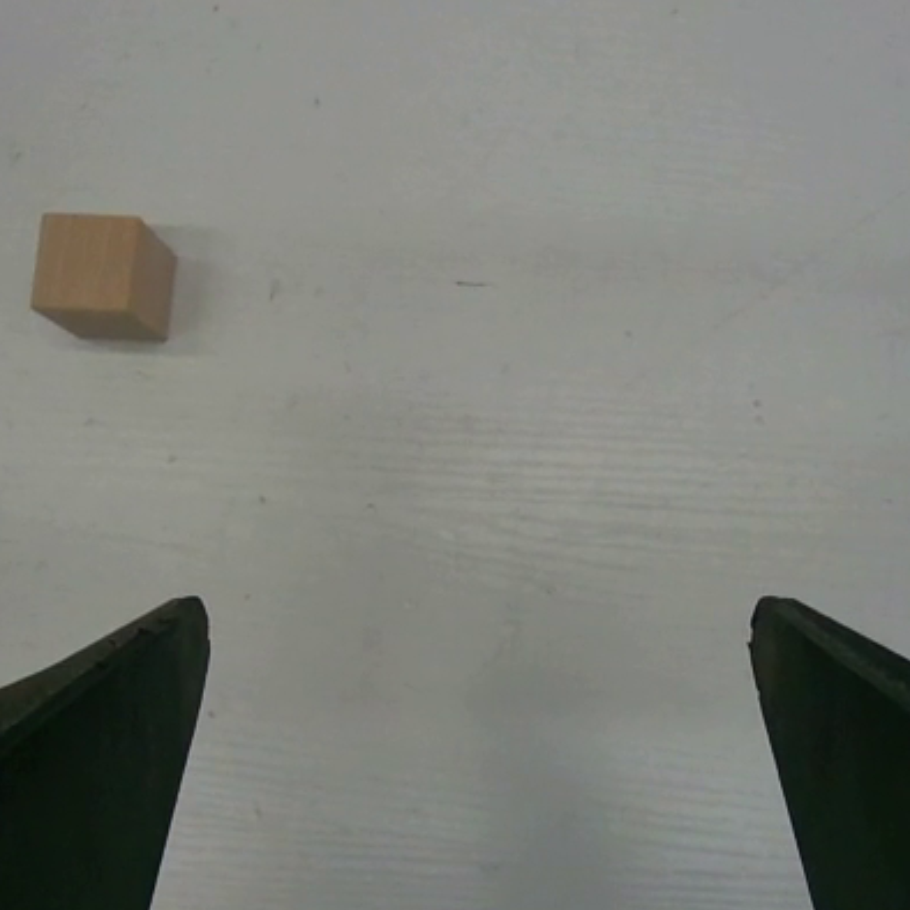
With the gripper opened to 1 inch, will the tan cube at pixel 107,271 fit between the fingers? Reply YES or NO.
NO
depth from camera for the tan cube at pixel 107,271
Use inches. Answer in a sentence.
Measured from the camera, the tan cube at pixel 107,271 is 10.3 inches away.
